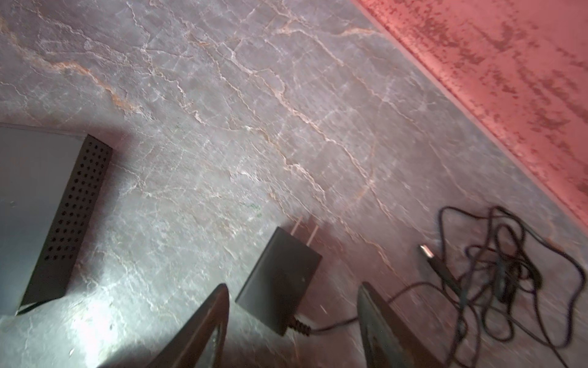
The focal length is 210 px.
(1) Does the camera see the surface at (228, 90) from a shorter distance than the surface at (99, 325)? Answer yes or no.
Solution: No
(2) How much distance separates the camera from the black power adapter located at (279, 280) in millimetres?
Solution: About 128 mm.
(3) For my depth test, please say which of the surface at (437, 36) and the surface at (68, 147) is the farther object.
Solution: Farther: the surface at (437, 36)
